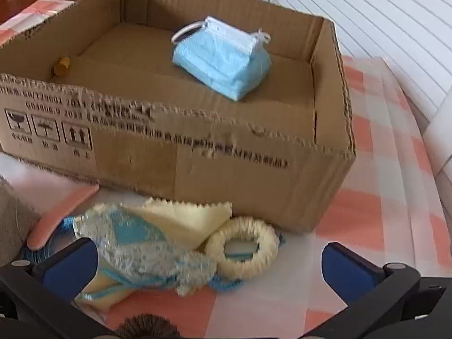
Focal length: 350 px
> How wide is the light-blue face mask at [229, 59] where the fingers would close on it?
5.7 centimetres
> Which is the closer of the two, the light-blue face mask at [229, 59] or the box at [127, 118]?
the box
